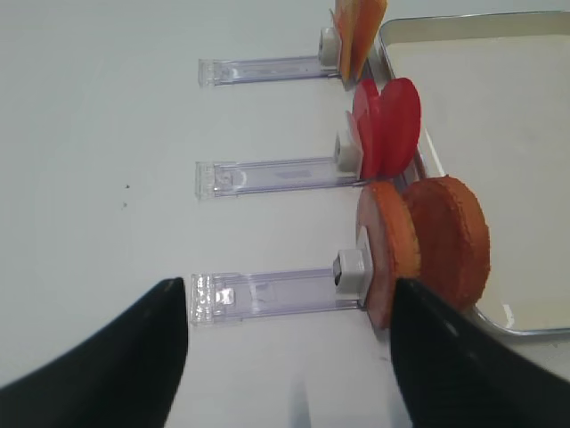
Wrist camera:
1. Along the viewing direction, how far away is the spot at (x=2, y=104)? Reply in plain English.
The spot at (x=2, y=104) appears at a camera distance of 18.0in.
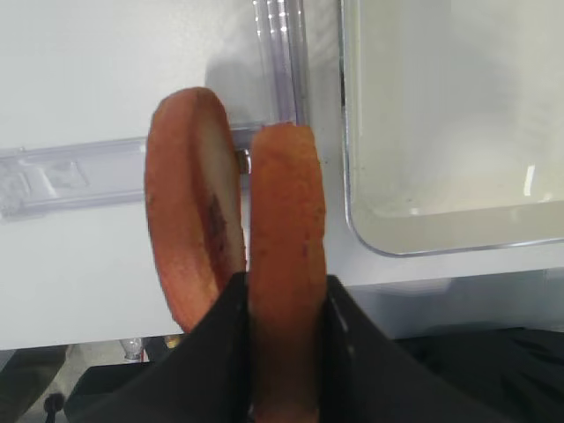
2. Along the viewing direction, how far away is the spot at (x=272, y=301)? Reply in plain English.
The spot at (x=272, y=301) appears at a camera distance of 3.6in.
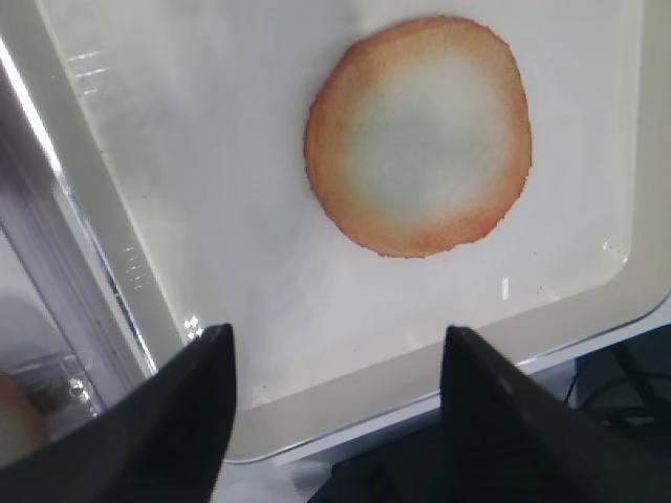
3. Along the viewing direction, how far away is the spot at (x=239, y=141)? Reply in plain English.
The spot at (x=239, y=141) appears at a camera distance of 7.8in.
